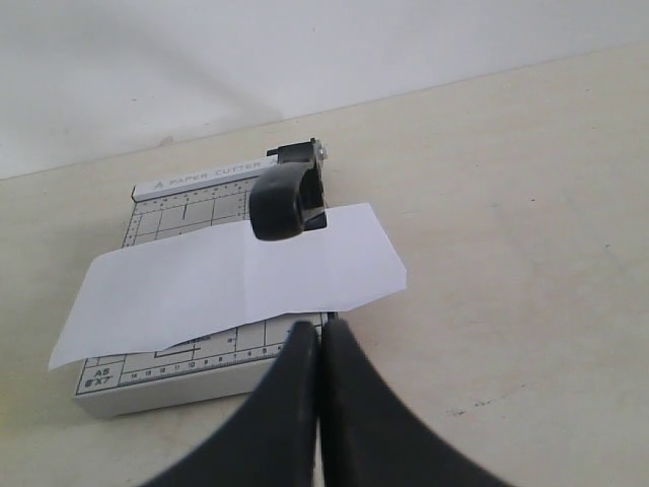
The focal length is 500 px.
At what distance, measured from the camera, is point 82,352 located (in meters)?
0.364

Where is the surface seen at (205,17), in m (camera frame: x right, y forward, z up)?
(-0.120, 0.532, 0.208)

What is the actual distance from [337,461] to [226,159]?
0.531m

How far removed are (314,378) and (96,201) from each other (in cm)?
54.7

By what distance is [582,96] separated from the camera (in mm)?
522

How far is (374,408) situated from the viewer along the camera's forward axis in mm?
80

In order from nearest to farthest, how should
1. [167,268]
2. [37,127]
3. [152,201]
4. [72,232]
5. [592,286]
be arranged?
[592,286] < [167,268] < [152,201] < [72,232] < [37,127]

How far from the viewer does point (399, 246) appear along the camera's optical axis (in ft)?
1.397

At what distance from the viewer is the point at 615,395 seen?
0.993 feet

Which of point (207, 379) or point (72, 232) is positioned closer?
point (207, 379)

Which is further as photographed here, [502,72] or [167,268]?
[502,72]

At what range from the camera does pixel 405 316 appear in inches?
14.72

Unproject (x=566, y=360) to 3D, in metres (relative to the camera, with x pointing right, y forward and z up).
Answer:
(0.158, 0.324, -0.093)

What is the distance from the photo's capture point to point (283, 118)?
2.031 feet

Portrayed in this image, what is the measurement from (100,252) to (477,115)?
414 millimetres

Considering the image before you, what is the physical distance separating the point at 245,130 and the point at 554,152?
1.142 feet

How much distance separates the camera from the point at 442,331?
358mm

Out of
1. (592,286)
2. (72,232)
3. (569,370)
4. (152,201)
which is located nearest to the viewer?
(569,370)

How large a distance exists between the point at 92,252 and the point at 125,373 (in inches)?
7.98

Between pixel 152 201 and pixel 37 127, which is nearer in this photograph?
pixel 152 201

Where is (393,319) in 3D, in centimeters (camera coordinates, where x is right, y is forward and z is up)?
(5.6, 37.5, -7.7)

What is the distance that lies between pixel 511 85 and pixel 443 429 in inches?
15.76

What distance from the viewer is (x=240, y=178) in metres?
0.479
